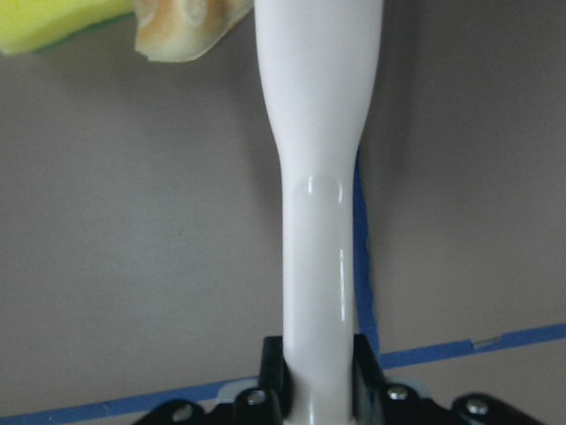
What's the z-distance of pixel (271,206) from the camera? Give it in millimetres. 195 millimetres
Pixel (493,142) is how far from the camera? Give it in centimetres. 19.2 centimetres
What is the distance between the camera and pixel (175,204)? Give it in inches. 7.6 inches
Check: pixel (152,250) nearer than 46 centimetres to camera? yes
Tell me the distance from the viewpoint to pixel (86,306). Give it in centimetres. 20.3 centimetres
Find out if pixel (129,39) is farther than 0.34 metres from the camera no
